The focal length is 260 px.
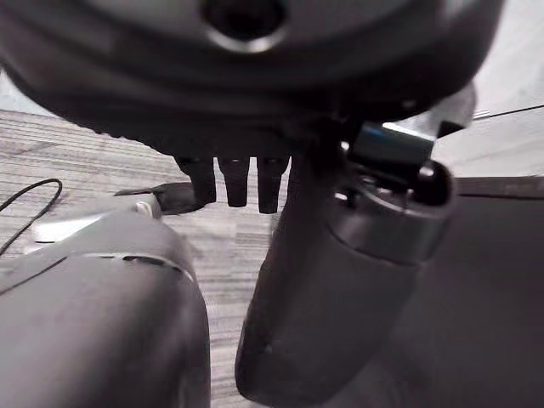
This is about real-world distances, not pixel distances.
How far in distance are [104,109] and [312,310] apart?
0.069 m

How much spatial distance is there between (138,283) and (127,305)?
0.53 inches

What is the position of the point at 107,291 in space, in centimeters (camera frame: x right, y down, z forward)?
(-5.8, 2.8, 9.0)

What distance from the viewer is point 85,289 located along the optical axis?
0.088m

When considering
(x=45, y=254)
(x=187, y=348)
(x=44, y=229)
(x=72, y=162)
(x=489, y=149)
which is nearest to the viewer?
(x=187, y=348)

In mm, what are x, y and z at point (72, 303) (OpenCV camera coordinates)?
(-63, 29, 81)

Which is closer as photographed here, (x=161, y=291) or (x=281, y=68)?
(x=281, y=68)

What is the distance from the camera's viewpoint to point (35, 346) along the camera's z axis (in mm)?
64

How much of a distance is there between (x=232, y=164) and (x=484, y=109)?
87.2cm

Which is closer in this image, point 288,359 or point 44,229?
point 288,359

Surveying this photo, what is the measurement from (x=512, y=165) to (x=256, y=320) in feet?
2.756

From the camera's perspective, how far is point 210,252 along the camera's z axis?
66.2cm

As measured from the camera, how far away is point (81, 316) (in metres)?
0.076

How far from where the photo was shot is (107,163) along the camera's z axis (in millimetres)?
559

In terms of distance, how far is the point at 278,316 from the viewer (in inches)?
2.85

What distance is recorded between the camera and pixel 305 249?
64 millimetres

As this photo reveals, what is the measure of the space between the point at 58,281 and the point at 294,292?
8.6cm

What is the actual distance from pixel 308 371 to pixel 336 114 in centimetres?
7.4

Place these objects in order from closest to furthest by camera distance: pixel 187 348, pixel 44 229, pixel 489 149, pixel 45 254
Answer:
pixel 187 348, pixel 45 254, pixel 44 229, pixel 489 149

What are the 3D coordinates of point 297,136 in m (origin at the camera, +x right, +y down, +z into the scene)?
(0.007, -0.019, 0.063)

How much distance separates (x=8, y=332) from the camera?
0.067 m

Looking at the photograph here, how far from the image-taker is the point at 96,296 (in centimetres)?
8.6

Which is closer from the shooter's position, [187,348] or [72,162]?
[187,348]
